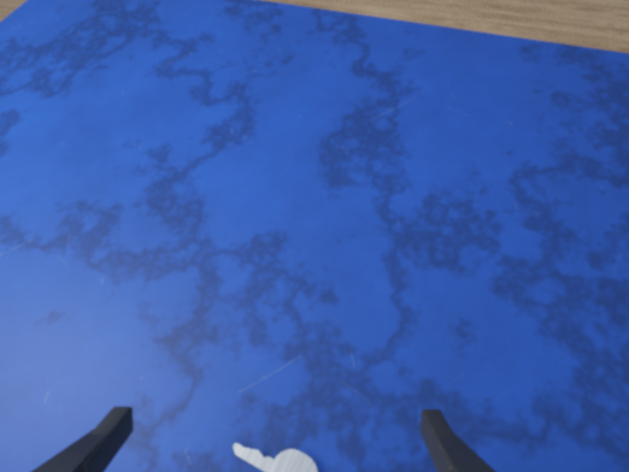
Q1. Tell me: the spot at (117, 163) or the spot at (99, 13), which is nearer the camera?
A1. the spot at (117, 163)

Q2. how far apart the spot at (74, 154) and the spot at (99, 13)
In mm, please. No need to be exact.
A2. 198 millimetres

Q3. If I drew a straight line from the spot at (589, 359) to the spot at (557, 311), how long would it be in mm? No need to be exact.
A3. 26 millimetres

